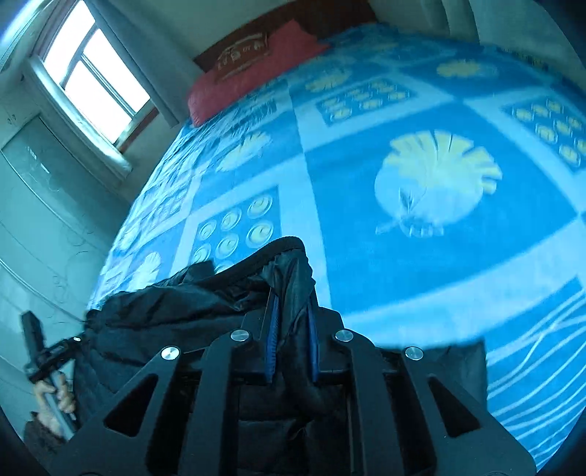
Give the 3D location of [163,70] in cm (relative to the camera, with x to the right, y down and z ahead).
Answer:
(-84.4, -109.2, 97.9)

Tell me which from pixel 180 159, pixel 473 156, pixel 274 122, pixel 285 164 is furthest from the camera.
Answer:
pixel 180 159

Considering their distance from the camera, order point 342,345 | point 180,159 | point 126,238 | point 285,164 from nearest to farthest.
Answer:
point 342,345
point 285,164
point 126,238
point 180,159

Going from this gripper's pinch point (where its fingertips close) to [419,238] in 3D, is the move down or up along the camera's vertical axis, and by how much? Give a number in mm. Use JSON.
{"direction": "up", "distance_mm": 36}

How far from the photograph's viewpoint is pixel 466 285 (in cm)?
11.4

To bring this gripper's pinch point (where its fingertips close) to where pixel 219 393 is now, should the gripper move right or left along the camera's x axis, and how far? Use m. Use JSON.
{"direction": "left", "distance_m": 0.022}

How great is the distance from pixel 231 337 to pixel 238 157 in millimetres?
391

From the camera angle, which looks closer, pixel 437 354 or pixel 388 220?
pixel 437 354

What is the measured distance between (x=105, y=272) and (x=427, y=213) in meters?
0.837

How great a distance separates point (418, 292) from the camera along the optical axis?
131mm

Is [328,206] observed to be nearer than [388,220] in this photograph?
No

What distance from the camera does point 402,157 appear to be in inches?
7.91

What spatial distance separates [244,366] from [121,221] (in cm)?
260.5

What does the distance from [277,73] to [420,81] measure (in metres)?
0.744

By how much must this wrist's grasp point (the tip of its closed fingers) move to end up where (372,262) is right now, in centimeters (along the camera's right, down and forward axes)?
(5.8, -1.8, 3.3)

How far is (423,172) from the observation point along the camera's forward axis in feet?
0.586

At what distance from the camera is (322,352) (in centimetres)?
7.3

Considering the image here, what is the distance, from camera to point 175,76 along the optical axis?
103.9 centimetres

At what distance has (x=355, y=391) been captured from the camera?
5.1 centimetres

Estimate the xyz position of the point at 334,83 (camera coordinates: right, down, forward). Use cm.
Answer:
(9.3, -34.6, 41.3)

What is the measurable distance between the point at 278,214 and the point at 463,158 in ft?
0.676

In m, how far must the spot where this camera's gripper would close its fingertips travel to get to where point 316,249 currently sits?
0.074

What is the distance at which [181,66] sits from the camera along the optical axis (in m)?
1.001

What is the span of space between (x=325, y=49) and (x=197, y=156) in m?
0.762

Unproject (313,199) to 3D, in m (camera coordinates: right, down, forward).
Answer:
(0.021, -0.041, 0.234)

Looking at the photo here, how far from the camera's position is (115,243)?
2.137ft

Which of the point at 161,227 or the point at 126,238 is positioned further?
the point at 126,238
